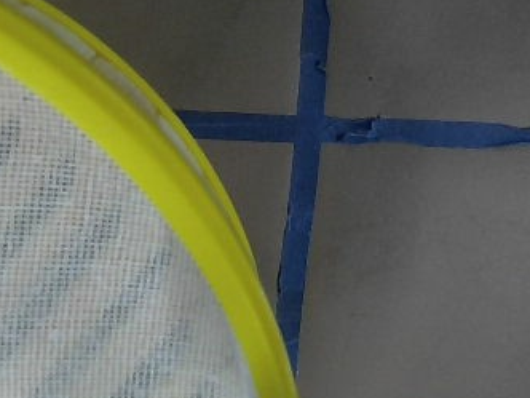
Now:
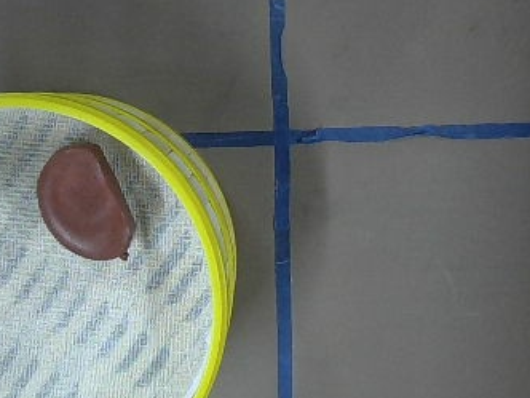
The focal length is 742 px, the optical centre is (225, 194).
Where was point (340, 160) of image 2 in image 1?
[406, 174]
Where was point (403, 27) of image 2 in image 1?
out of view
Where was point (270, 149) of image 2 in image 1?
[286, 148]
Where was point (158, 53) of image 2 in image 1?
out of view
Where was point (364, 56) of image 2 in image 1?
out of view
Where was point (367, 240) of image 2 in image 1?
[431, 311]
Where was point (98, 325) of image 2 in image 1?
out of view
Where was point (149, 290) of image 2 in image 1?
out of view
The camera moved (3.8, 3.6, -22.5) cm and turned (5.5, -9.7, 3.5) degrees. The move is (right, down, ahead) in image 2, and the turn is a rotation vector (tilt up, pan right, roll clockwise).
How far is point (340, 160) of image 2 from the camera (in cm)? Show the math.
Match in image 1: (406, 174)
Lens distortion: small
With the camera's turn undone = (406, 174) rotated by (-5.5, 9.7, -3.5) degrees = (547, 231)
Disparity in x = 547 - 340 = 207 px
Pixels from centre = 547 - 225 = 322 px
Depth = (focal length * move right - pixels from centre * move ahead) / disparity = (742 * 3.8 - 322 * (-22.5)) / 207 = (2819.6 - (-7245)) / 207 = 10064.6 / 207 = 48.6 cm
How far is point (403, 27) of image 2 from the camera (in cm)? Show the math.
Match in image 1: out of view, so can't triangulate
Estimated depth: about 47.3 cm
